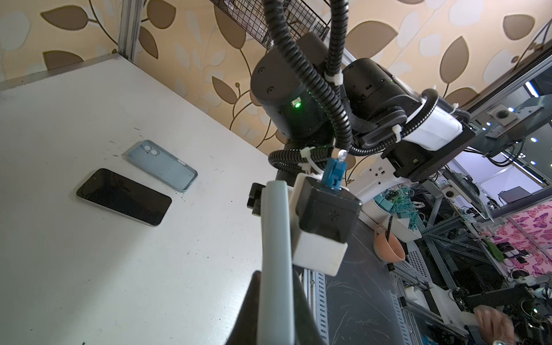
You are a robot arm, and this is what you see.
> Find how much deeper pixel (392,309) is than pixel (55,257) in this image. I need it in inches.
14.6
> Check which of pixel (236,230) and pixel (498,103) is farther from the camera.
pixel (498,103)
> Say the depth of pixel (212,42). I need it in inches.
24.5
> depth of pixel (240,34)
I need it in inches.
23.6
